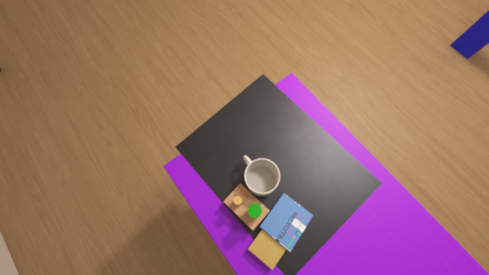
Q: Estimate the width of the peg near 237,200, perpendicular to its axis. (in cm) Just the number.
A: 2.2
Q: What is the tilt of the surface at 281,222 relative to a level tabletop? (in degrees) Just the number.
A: 13
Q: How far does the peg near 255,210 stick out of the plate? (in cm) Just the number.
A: 6.2
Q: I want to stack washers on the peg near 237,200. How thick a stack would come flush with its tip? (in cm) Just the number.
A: 3.5
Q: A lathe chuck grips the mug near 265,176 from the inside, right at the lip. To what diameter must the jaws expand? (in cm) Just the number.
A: 8.6
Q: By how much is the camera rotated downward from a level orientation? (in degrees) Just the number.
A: 72
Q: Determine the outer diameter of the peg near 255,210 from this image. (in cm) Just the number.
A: 3.3
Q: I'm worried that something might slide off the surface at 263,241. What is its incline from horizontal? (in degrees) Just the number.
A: 0
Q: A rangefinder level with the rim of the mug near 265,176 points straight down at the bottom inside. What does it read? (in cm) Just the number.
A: 8.0
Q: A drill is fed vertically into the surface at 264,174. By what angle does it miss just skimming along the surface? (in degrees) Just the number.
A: 90
